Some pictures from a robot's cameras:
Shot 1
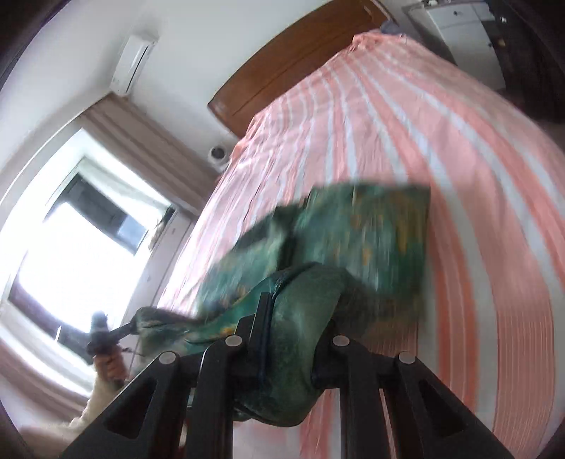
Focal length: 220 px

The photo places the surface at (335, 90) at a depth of 40.9 inches.
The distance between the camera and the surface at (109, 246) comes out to 84.5 inches.
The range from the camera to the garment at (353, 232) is 12.6 inches.
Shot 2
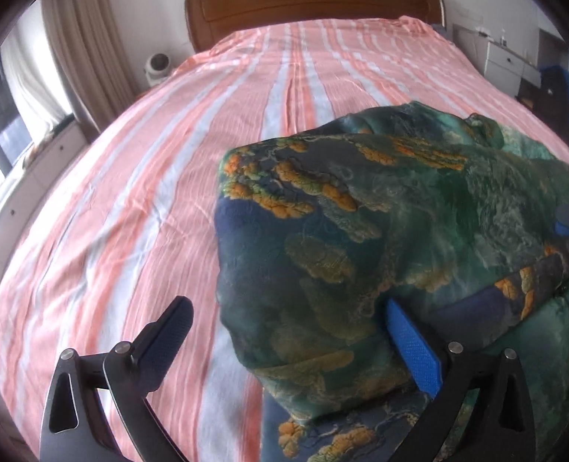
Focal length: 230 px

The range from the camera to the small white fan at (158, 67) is 48.8 inches.
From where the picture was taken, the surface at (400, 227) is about 4.5 inches away.
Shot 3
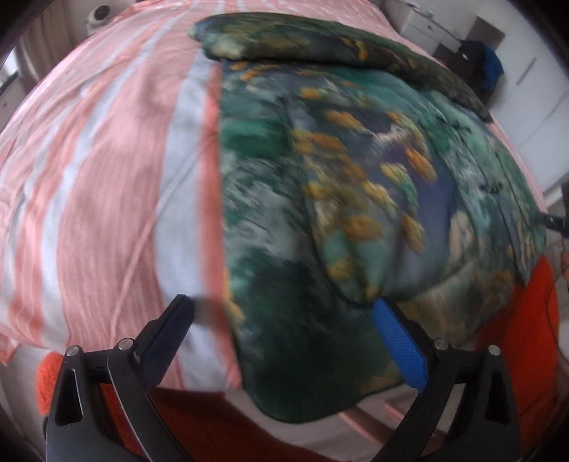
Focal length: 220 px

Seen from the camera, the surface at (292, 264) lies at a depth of 3.8 inches.
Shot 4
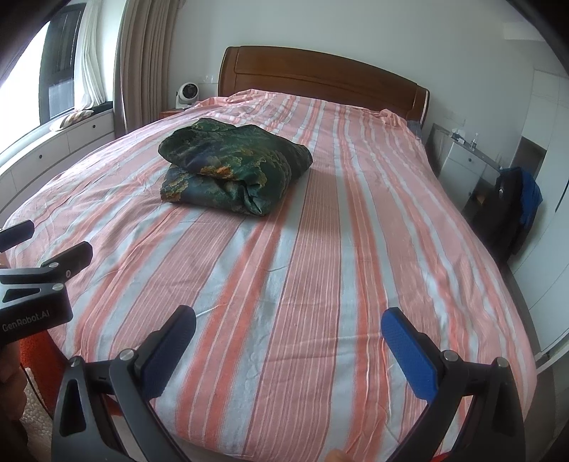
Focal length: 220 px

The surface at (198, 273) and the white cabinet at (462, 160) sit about 77.2 inches from each other.
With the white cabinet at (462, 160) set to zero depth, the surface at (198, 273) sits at -37.8 inches.
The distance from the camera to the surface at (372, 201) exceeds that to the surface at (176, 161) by 6.2 inches.
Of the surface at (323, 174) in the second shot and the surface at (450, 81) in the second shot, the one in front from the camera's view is the surface at (323, 174) in the second shot.
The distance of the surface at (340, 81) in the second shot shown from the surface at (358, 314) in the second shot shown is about 20.2 inches.
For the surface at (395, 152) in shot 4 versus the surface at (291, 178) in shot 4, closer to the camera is the surface at (291, 178) in shot 4.
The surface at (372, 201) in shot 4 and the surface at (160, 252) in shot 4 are 20.0 inches apart.
